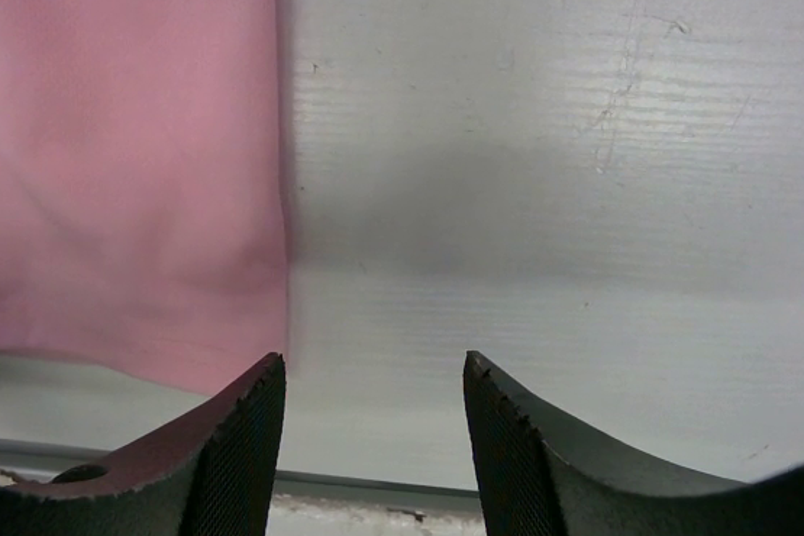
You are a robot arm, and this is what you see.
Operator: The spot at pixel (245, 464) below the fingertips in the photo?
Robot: Yes.
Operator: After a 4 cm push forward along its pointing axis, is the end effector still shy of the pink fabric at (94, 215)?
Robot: Yes
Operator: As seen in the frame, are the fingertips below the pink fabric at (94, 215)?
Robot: Yes.
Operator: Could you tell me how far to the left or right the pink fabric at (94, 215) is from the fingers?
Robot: 9.2 cm left, approximately.
